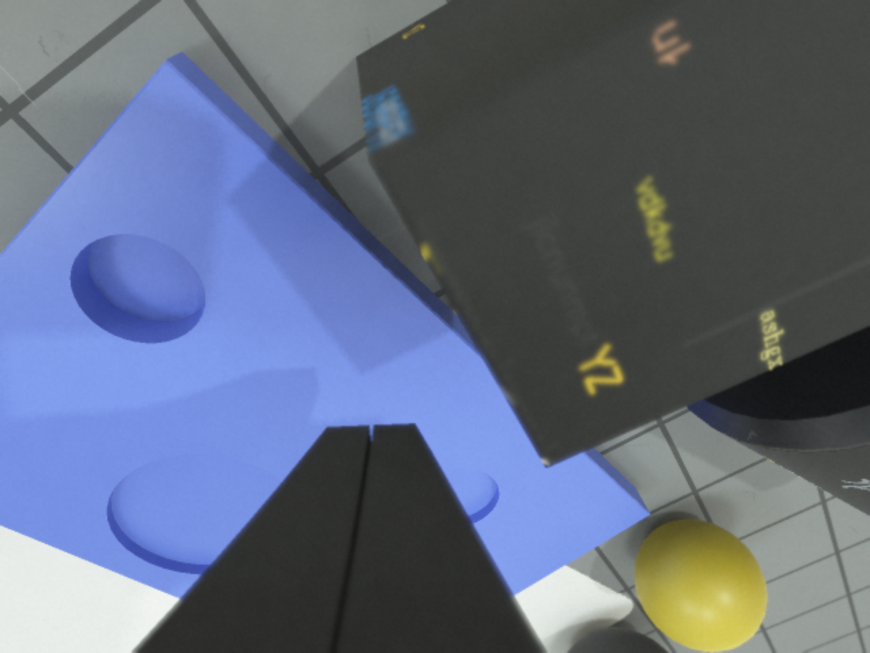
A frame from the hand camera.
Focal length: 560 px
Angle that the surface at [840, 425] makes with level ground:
51°
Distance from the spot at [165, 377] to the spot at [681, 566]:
17 cm
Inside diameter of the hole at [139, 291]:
3 cm
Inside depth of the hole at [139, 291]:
1 cm
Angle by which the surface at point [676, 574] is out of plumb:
13°
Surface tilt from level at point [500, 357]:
0°
